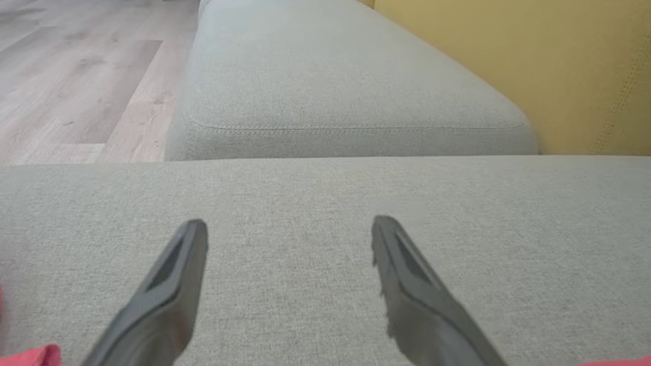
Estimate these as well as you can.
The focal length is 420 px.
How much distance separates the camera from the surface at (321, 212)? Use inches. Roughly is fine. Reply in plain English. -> From the lens, the surface at (321, 212) is about 13 inches away.
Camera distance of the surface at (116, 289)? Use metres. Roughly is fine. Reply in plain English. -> From the viewpoint of this photo, the surface at (116, 289) is 0.24 metres away.
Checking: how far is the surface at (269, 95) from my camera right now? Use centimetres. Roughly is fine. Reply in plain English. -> The range from the camera to the surface at (269, 95) is 60 centimetres.
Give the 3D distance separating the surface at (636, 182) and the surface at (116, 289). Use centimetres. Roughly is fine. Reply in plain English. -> Measured in 3D, the distance from the surface at (636, 182) to the surface at (116, 289) is 47 centimetres.
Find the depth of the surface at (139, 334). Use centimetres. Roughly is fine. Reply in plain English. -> The surface at (139, 334) has a depth from the camera of 7 centimetres.
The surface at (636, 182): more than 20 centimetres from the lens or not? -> yes
